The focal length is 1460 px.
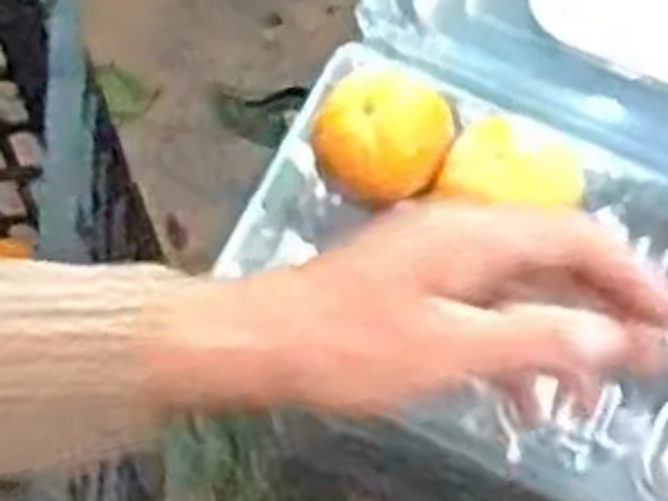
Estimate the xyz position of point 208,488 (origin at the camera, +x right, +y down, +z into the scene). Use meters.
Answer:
(-0.070, 0.134, 0.828)

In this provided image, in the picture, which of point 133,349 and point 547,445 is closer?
point 133,349

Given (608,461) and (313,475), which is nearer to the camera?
(608,461)

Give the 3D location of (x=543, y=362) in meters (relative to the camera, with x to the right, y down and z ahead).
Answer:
(0.062, 0.033, 0.428)

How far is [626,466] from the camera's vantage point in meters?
0.600

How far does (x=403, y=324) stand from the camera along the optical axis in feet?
1.379

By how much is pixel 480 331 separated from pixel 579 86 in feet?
0.909

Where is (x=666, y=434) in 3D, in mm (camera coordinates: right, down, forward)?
(139, 77, 602)

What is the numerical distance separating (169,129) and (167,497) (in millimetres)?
288

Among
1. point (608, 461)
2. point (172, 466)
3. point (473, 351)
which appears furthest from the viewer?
point (172, 466)

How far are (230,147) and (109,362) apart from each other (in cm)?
60.4

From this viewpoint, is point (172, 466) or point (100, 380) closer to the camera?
point (100, 380)

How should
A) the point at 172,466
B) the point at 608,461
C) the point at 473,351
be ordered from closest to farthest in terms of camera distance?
the point at 473,351, the point at 608,461, the point at 172,466

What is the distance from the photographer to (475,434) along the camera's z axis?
59.9 centimetres

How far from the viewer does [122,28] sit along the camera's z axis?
3.441 ft

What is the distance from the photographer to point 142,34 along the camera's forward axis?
1.044 m

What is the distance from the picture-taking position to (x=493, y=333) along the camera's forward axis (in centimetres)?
41.8

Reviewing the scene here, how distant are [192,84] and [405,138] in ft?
1.350

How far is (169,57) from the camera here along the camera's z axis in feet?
3.389

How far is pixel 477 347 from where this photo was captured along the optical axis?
41.9cm

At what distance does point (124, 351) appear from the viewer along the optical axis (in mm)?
424
